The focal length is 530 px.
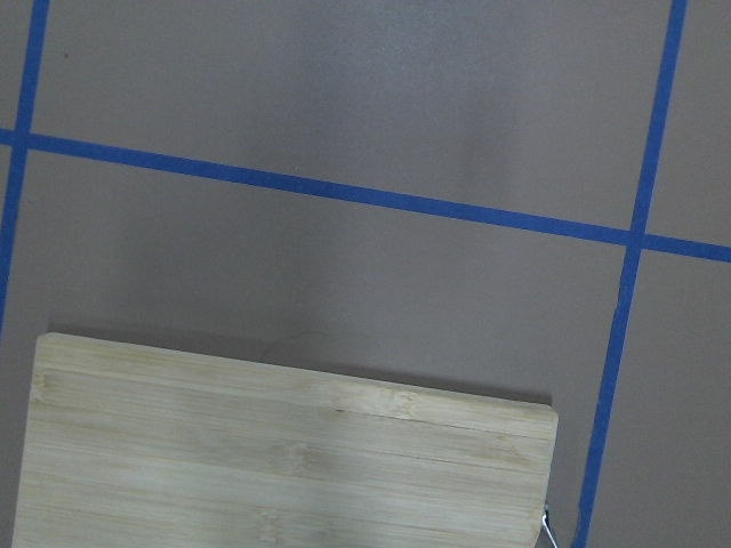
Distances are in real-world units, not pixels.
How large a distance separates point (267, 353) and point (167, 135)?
15.4 centimetres

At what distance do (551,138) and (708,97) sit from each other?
10.6cm

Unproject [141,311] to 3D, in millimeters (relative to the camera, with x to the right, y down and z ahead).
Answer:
(-146, 25, 341)

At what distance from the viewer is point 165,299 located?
0.34 m

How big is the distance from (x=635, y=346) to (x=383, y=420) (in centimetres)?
17.3

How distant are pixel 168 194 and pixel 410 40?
0.18 m

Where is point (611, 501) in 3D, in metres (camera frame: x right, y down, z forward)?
(0.163, 0.153, 0.352)

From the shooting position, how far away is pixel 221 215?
0.34 metres

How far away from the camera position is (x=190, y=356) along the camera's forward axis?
329mm

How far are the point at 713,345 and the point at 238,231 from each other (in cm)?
32.1

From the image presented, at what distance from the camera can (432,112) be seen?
1.114 ft

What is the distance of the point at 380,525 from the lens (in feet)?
1.09

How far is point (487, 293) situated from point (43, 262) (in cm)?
28.7

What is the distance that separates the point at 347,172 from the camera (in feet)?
1.12

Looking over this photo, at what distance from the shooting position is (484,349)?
34.7cm

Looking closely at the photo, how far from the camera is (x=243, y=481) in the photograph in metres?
0.33

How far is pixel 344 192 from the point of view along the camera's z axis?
0.34m

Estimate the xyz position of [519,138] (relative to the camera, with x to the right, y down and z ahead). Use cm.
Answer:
(9.8, -8.6, 34.1)
